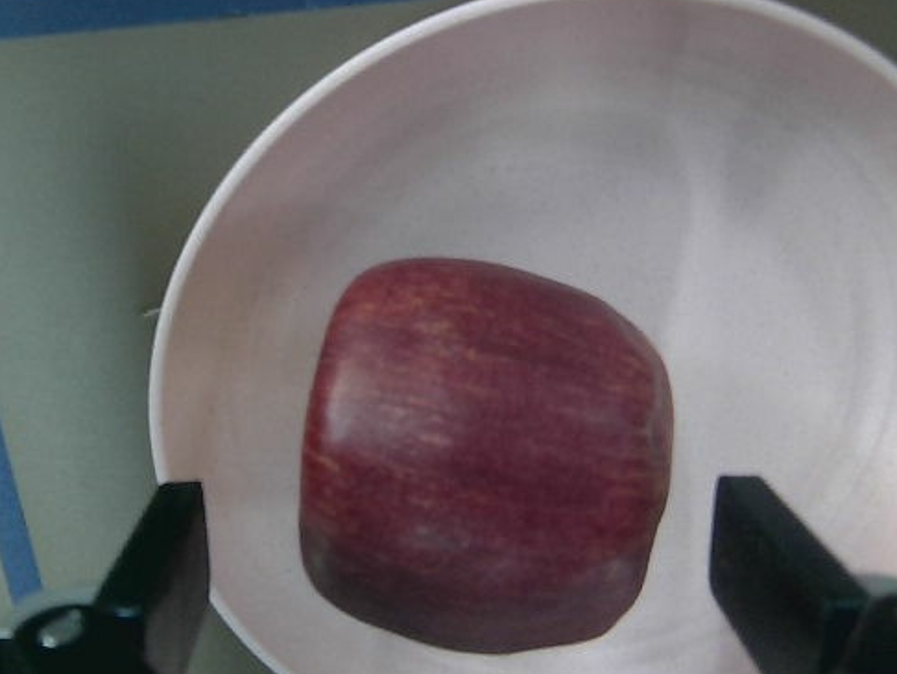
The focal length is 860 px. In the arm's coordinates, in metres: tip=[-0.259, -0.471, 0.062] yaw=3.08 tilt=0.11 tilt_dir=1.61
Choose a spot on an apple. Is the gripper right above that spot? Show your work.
Apple: pixel (488, 434)
Spot straight below the gripper: (457, 507)
Error right in the image ~ 0.005 m
Error up in the image ~ 0.019 m
Image right, in the arm's axes = (cos(yaw), sin(yaw)) = (cos(3.08), sin(3.08)) = (-0.998, 0.062)
Image up, in the arm's axes = (-sin(yaw), cos(yaw)) = (-0.062, -0.998)
Move = error right * image right + error up * image up = 0.005 * (-0.998, 0.062) + 0.019 * (-0.062, -0.998) = (-0.006, -0.019) m
Goal = tip + move = (-0.259, -0.471) + (-0.006, -0.019) = (-0.265, -0.490) m
Length of the move = sqrt((-0.006)**2 + (-0.019)**2) = 0.01992 m
Lined up (within 0.02 m)? 0.01992 < 0.02, so yes
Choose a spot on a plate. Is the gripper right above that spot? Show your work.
Plate: pixel (689, 152)
Spot straight below the gripper: (457, 507)
Error right in the image ~ 0.055 m
Error up in the image ~ 0.055 m
Image right, in the arm's axes = (cos(yaw), sin(yaw)) = (cos(3.08), sin(3.08)) = (-0.998, 0.062)
Image up, in the arm's axes = (-sin(yaw), cos(yaw)) = (-0.062, -0.998)
Move = error right * image right + error up * image up = 0.055 * (-0.998, 0.062) + 0.055 * (-0.062, -0.998) = (-0.058, -0.051) m
Goal = tip + move = (-0.259, -0.471) + (-0.058, -0.051) = (-0.317, -0.522) m
Length of the move = sqrt((-0.058)**2 + (-0.051)**2) = 0.077 m
Lined up (within 0.02 m)? 0.077 >= 0.02, so no
